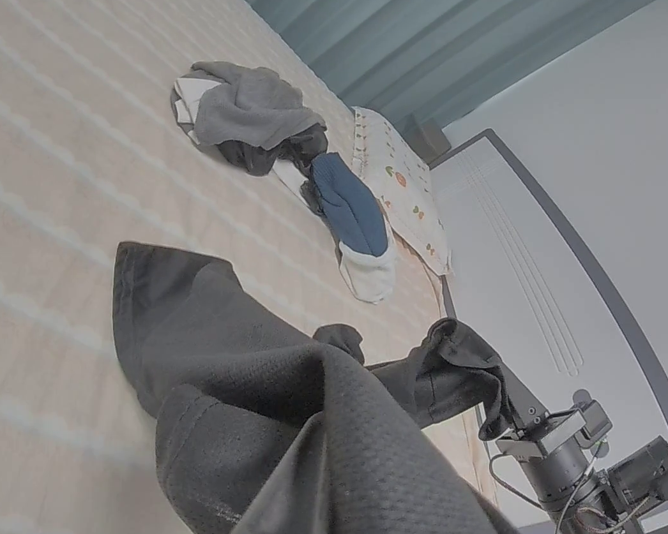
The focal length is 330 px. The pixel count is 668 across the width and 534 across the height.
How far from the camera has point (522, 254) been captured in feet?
2.947

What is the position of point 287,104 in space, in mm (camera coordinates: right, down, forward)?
(-78, -262, 497)

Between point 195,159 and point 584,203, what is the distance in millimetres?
1043

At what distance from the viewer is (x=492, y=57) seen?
1374mm

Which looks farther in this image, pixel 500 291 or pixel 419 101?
pixel 419 101

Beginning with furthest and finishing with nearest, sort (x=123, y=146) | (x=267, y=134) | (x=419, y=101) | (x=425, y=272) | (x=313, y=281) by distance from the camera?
(x=419, y=101) → (x=425, y=272) → (x=313, y=281) → (x=267, y=134) → (x=123, y=146)

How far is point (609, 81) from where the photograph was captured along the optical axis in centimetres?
99.1

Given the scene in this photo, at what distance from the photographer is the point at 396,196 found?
90.3cm

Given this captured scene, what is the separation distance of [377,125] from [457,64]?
0.713m

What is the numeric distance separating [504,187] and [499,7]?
37.45 inches

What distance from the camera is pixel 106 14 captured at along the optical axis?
385mm

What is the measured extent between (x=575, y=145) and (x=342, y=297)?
1.061m

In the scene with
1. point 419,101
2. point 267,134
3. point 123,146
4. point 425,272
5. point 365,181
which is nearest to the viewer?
point 123,146

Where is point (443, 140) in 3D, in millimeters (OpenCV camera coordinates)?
(546, -629, 1532)

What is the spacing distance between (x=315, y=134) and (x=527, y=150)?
1.009m

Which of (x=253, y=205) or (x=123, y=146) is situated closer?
(x=123, y=146)

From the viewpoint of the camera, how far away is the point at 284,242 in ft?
1.683

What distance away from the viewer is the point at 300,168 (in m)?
0.608

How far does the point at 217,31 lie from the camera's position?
2.220 feet

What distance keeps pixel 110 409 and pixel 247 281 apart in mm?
223

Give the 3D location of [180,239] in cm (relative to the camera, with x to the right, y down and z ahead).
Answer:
(-17.4, -3.0, 35.5)

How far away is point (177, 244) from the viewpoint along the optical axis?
0.350 metres

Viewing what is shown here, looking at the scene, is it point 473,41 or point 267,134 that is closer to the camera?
point 267,134
